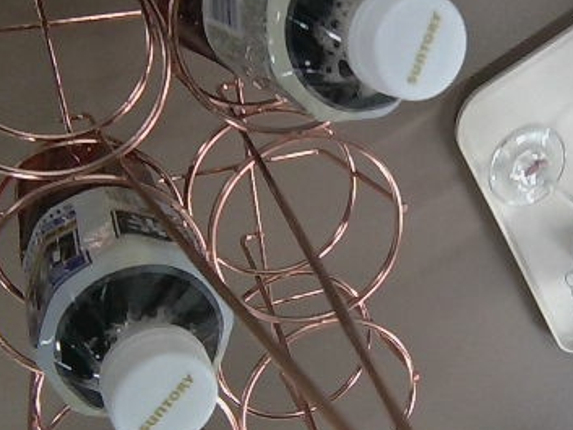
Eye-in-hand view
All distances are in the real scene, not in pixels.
[INFO] pixel <544, 138> / pixel <218, 154> distance: 26 centimetres
[INFO] pixel <218, 154> depth estimate: 53 centimetres
[INFO] pixel <2, 114> distance to camera: 48 centimetres
[INFO] pixel <271, 304> camera depth: 57 centimetres
[INFO] nearer to lens (pixel <197, 185> / pixel <398, 309>): pixel <197, 185>
[INFO] distance pixel <417, 349> to pixel <2, 114>: 38 centimetres
